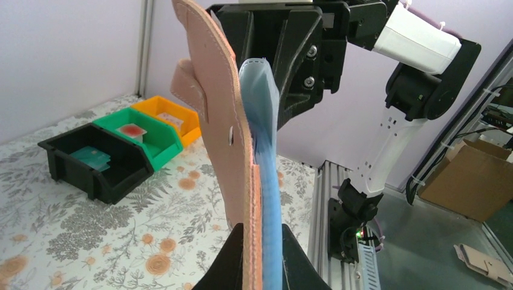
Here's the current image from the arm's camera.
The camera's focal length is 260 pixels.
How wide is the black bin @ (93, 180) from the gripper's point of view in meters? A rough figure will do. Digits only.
0.13
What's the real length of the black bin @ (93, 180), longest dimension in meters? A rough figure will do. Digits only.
0.19
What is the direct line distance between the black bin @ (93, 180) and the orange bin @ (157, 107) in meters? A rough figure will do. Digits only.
0.36
